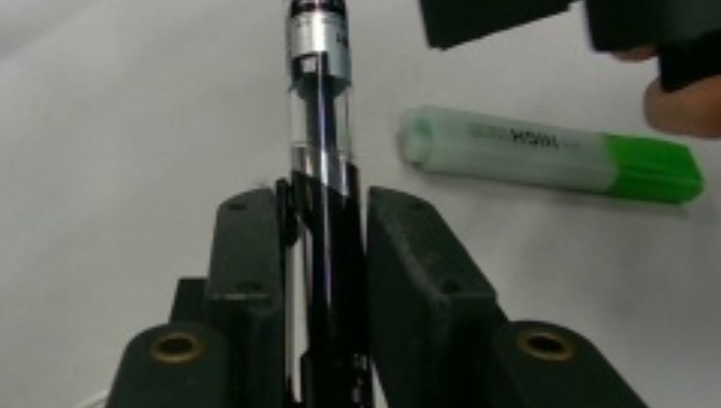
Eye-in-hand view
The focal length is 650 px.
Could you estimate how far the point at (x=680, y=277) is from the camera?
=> roughly 25.9 cm
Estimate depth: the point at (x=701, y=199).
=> roughly 28.9 cm
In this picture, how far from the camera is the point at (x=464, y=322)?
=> roughly 7.3 cm
